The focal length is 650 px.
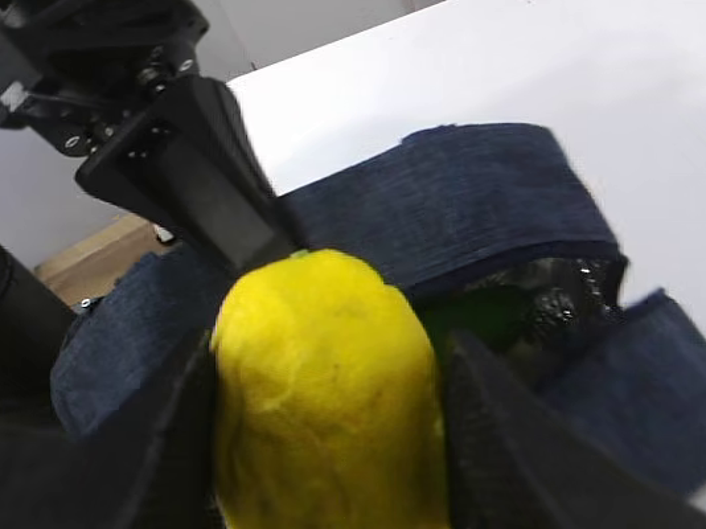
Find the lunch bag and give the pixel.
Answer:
[491, 196]

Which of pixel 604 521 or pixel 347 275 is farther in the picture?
pixel 347 275

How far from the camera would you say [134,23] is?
20.2cm

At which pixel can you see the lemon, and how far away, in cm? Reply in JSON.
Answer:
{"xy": [331, 415], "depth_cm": 10.3}

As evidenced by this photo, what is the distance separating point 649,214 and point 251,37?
42.82 inches

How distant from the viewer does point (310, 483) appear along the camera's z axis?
0.103 meters

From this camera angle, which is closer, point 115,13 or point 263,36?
point 115,13

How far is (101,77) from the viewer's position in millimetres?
200

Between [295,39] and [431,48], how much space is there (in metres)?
0.812

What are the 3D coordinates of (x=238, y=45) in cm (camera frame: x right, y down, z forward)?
(-24.1, -46.1, 134.5)

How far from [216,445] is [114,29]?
0.480 feet

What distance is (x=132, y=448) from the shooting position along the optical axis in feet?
0.261

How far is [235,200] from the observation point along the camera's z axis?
204mm

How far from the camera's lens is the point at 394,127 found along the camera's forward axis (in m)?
0.578

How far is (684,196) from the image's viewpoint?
1.440 ft

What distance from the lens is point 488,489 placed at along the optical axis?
8.8cm

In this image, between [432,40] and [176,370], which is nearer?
[176,370]

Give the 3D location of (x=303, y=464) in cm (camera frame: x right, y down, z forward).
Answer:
(-0.8, 3.1, 10.3)
